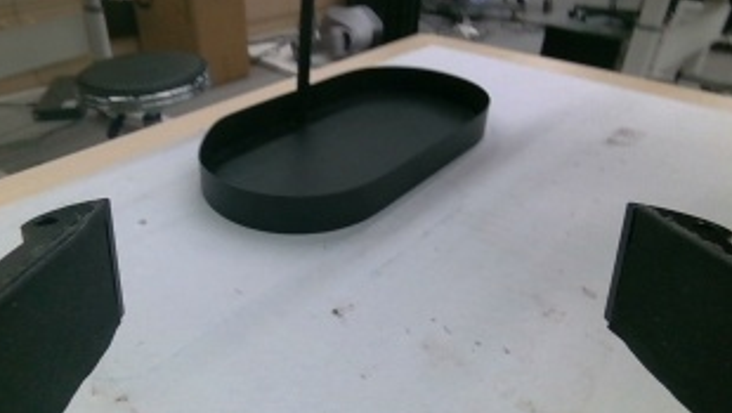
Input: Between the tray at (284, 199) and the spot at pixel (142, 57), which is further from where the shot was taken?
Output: the spot at pixel (142, 57)
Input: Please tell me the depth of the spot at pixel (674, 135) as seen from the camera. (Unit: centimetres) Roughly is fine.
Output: 50 centimetres
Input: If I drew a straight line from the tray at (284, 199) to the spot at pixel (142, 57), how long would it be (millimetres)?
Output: 1102 millimetres
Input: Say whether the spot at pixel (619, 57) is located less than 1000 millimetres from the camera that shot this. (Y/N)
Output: N
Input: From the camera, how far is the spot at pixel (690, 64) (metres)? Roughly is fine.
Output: 2.63 metres
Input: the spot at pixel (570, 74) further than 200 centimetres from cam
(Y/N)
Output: N
